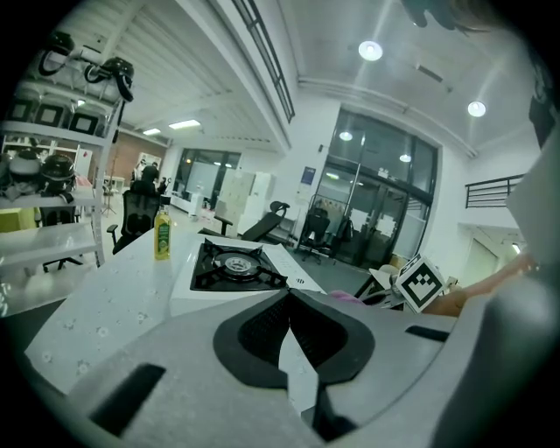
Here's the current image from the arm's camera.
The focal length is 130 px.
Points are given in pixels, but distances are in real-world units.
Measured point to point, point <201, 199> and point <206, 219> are 0.7 meters apart.
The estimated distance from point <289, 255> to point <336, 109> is 4.4 meters.
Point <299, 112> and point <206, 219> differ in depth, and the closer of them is point <299, 112>.
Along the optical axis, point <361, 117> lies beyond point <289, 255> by 2.3 meters.
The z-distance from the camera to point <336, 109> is 3.0 meters.
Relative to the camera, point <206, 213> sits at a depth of 3.9 meters.
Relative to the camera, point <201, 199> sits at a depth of 3.9 meters.
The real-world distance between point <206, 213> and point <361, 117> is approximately 5.7 meters.
